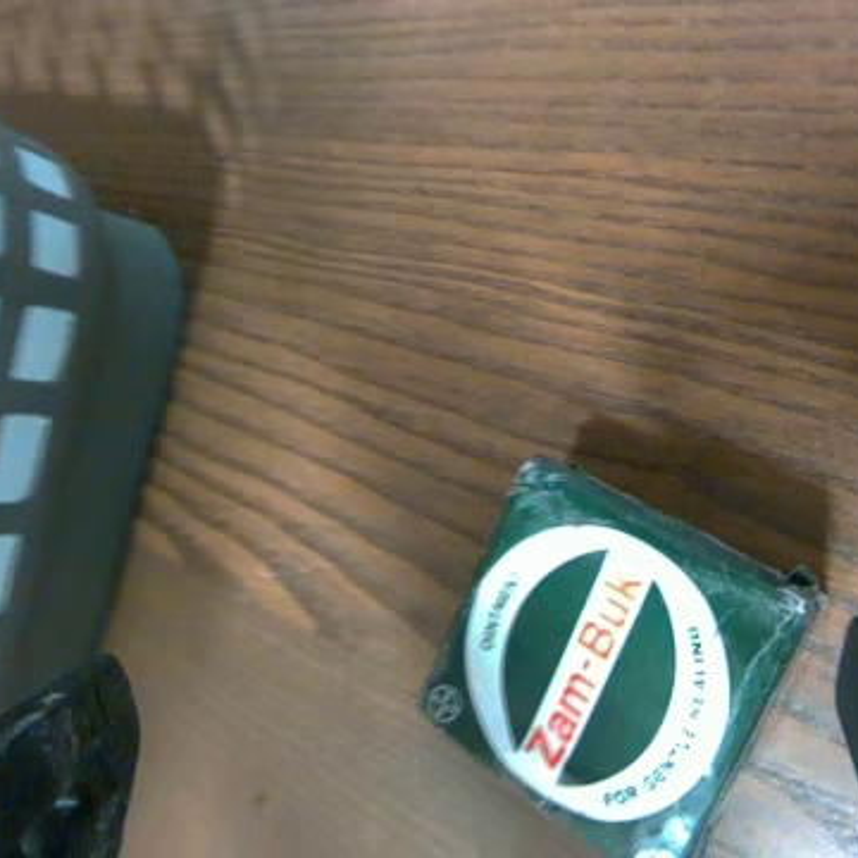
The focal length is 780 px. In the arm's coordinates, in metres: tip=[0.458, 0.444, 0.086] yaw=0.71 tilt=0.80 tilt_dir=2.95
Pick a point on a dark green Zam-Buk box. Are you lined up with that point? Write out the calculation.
Dark green Zam-Buk box: pixel (628, 630)
Going straight down, the gripper lands at: (640, 657)
Gap right in the image ~ -0.002 m
Gap up in the image ~ 0.005 m
Image right, in the arm's axes = (cos(yaw), sin(yaw)) = (cos(0.71), sin(0.71)) = (0.758, 0.652)
Image up, in the arm's axes = (-sin(yaw), cos(yaw)) = (-0.652, 0.758)
Move = gap right * image right + gap up * image up = -0.002 * (0.758, 0.652) + 0.005 * (-0.652, 0.758) = (-0.005, 0.002) m
Target = tip + move = (0.458, 0.444) + (-0.005, 0.002) = (0.453, 0.446) m
Distance to move = sqrt((-0.005)**2 + 0.002**2) = 0.005 m
Lined up (within 0.02 m)? 0.005 < 0.02, so yes
